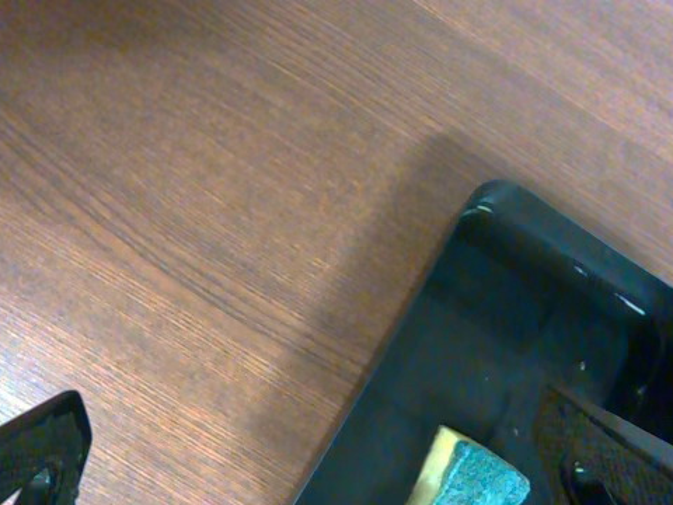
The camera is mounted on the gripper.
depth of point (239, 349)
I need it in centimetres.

approx. 28.1 centimetres

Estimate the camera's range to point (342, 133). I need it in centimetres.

approx. 31.7 centimetres

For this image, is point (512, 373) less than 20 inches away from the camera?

yes

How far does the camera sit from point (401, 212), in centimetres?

approx. 31.4 centimetres

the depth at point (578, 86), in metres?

approx. 0.356 metres

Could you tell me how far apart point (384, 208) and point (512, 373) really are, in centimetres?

approx. 13.9 centimetres

